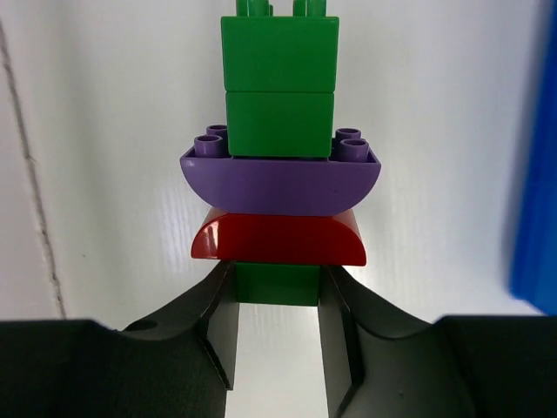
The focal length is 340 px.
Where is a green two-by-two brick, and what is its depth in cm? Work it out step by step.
Position in the image: (279, 60)
Edge pixels: (279, 16), (279, 157)
Size in pixels = 157 - 16 = 141 px
Physical size ≈ 3.7 cm
Depth = focal length * physical size / size in pixels = 340 * 3.7 / 141 = 8.9 cm
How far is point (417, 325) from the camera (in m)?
0.074
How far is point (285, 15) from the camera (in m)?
0.224
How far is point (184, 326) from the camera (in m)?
0.074
